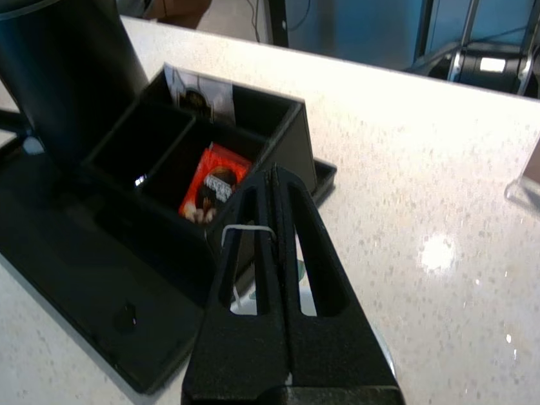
The distance from the camera to the surface at (222, 347) is 7 centimeters.
Judging by eye, the surface at (207, 208) is 32 centimeters from the camera.
Relative to the camera, the surface at (227, 346) sits at a depth of 7 centimeters.
The distance from the camera to the surface at (155, 331) exceeds that to the surface at (288, 185) by 19 centimeters.
The real-world distance between the surface at (155, 331) and the surface at (222, 347) is approximately 26 centimeters.
In this image, the depth of the surface at (162, 215) is roughly 29 centimeters.
The range from the camera to the surface at (207, 210) is 32 centimeters.
